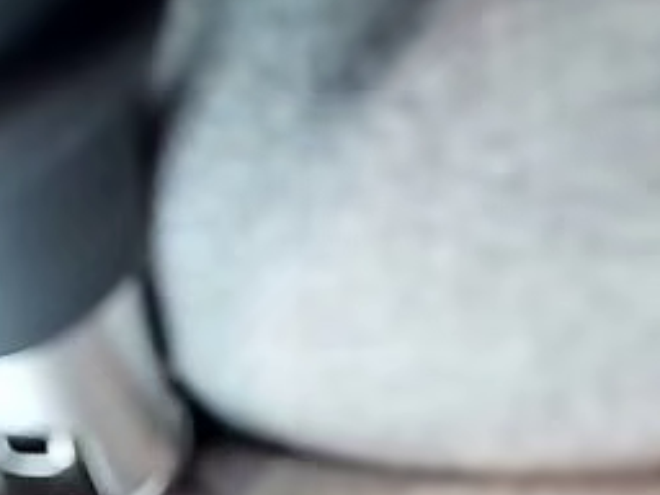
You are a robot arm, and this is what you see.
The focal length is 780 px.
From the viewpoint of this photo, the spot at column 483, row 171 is 72 millimetres away.
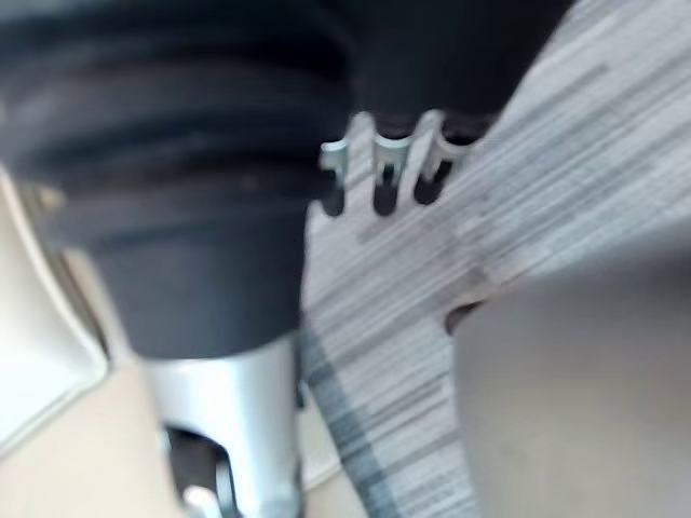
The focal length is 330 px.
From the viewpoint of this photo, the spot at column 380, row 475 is 537 millimetres away.
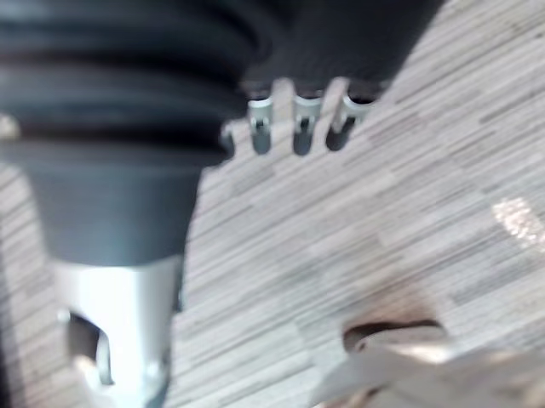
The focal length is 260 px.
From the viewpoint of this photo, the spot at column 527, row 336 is 424 millimetres away.
